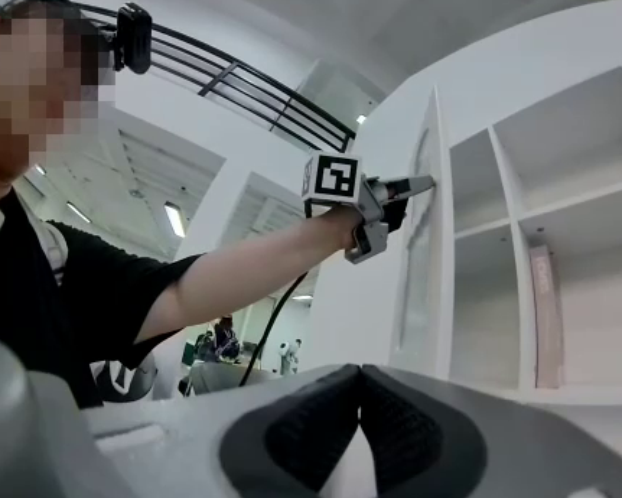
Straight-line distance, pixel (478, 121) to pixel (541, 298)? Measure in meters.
Straight line: 0.921 meters.
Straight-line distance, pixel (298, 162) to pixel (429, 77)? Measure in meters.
Straight line: 1.339 meters.
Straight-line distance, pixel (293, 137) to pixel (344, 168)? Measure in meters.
Straight line: 2.210 meters.
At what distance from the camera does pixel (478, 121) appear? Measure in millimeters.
The camera is 743 millimeters from pixel (478, 121).
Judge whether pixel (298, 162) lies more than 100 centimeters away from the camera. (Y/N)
Y
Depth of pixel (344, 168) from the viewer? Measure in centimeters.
Roughly 26.9 centimeters.
